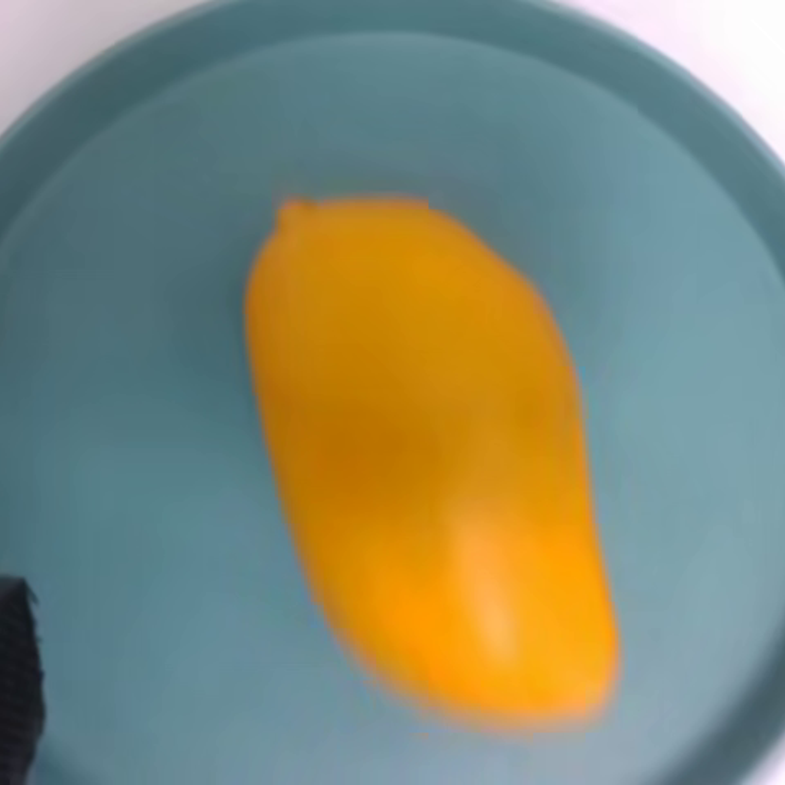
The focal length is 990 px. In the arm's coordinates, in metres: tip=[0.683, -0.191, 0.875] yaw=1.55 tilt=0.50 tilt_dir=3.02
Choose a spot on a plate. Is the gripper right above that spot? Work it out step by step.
Plate: pixel (723, 327)
Going straight down, the gripper lands at: (412, 590)
Gap right in the picture ≈ 0.080 m
Gap up in the picture ≈ 0.060 m
Picture right, in the arm's axes = (cos(yaw), sin(yaw)) = (cos(1.55), sin(1.55)) = (0.021, 1.000)
Picture up, in the arm's axes = (-sin(yaw), cos(yaw)) = (-1.000, 0.021)
Move = gap right * picture right + gap up * picture up = 0.080 * (0.021, 1.000) + 0.060 * (-1.000, 0.021) = (-0.058, 0.081) m
New position = tip + move = (0.683, -0.191) + (-0.058, 0.081) = (0.625, -0.110) m
Length of the move = sqrt((-0.058)^2 + 0.081^2) = 0.100 m
Lined up (within 0.02 m)? 0.100 >= 0.02, so no
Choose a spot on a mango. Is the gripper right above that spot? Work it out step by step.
Mango: pixel (426, 453)
Going straight down, the gripper lands at: (412, 590)
Gap right in the picture ≈ 0.001 m
Gap up in the picture ≈ 0.026 m
Picture right, in the arm's axes = (cos(yaw), sin(yaw)) = (cos(1.55), sin(1.55)) = (0.021, 1.000)
Picture up, in the arm's axes = (-sin(yaw), cos(yaw)) = (-1.000, 0.021)
Move = gap right * picture right + gap up * picture up = 0.001 * (0.021, 1.000) + 0.026 * (-1.000, 0.021) = (-0.026, 0.002) m
New position = tip + move = (0.683, -0.191) + (-0.026, 0.002) = (0.657, -0.189) m
Length of the move = sqrt((-0.026)^2 + 0.002^2) = 0.026 m
Lined up (within 0.02 m)? 0.026 >= 0.02, so no
